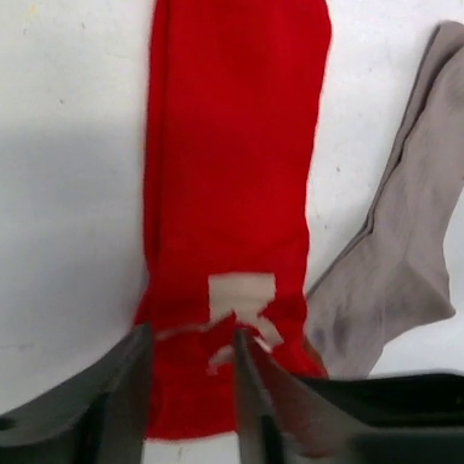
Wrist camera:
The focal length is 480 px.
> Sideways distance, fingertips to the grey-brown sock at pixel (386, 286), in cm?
right: 11.4
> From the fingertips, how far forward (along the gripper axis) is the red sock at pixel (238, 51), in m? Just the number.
0.116
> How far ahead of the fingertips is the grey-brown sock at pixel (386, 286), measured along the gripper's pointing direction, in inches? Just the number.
4.2
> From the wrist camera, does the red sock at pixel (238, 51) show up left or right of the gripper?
right
